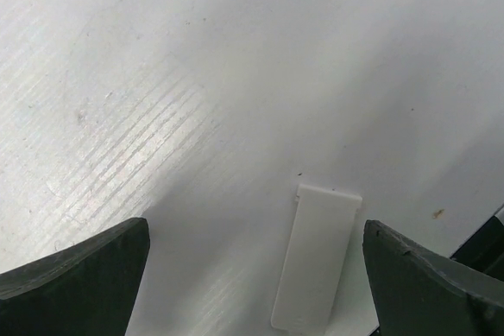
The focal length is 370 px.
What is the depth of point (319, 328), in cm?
16.0
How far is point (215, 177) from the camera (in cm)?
15.1
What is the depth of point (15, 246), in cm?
15.1
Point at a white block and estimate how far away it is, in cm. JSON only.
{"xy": [327, 206], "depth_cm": 15.4}
